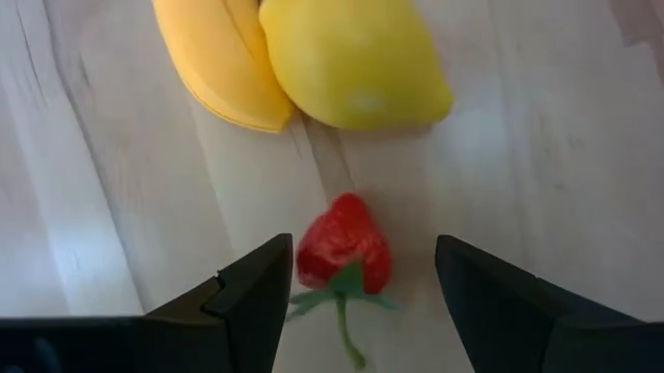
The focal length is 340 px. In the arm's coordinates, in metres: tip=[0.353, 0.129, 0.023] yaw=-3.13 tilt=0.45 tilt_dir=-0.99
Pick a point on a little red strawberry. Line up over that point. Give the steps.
Little red strawberry: at (344, 252)
Where the gripper would land: (365, 248)
Error right in the image ≈ -0.006 m
Error up in the image ≈ -0.001 m
Image right, in the arm's axes = (cos(yaw), sin(yaw)) = (cos(-3.13), sin(-3.13)) = (-1.000, -0.012)
Image up, in the arm's axes = (-sin(yaw), cos(yaw)) = (0.012, -1.000)
Move = error right × image right + error up × image up = -0.006 × (-1.000, -0.012) + (-0.001) × (0.012, -1.000) = (0.006, 0.001) m
Target = tip + move = (0.353, 0.129) + (0.006, 0.001) = (0.359, 0.130) m
Distance to move = √(0.006² + 0.001²) = 0.006 m
Lined up already (within 0.02 m)? 0.006 < 0.02, so yes
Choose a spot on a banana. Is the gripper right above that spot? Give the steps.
Banana: at (219, 57)
Where the gripper would land: (365, 248)
Error right in the image ≈ -0.042 m
Error up in the image ≈ 0.060 m
Image right, in the arm's axes = (cos(yaw), sin(yaw)) = (cos(-3.13), sin(-3.13)) = (-1.000, -0.012)
Image up, in the arm's axes = (-sin(yaw), cos(yaw)) = (0.012, -1.000)
Move = error right × image right + error up × image up = -0.042 × (-1.000, -0.012) + 0.060 × (0.012, -1.000) = (0.043, -0.059) m
Target = tip + move = (0.353, 0.129) + (0.043, -0.059) = (0.396, 0.070) m
Distance to move = √(0.043² + (-0.059)²) = 0.073 m
Lined up (within 0.02 m)? 0.073 ≥ 0.02, so no
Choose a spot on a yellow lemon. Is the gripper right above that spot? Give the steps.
Yellow lemon: at (355, 62)
Where the gripper would land: (365, 248)
Error right in the image ≈ 0.001 m
Error up in the image ≈ 0.053 m
Image right, in the arm's axes = (cos(yaw), sin(yaw)) = (cos(-3.13), sin(-3.13)) = (-1.000, -0.012)
Image up, in the arm's axes = (-sin(yaw), cos(yaw)) = (0.012, -1.000)
Move = error right × image right + error up × image up = 0.001 × (-1.000, -0.012) + 0.053 × (0.012, -1.000) = (0.000, -0.053) m
Target = tip + move = (0.353, 0.129) + (0.000, -0.053) = (0.353, 0.076) m
Distance to move = √(0.000² + (-0.053)²) = 0.053 m
Lined up (within 0.02 m)? 0.053 ≥ 0.02, so no
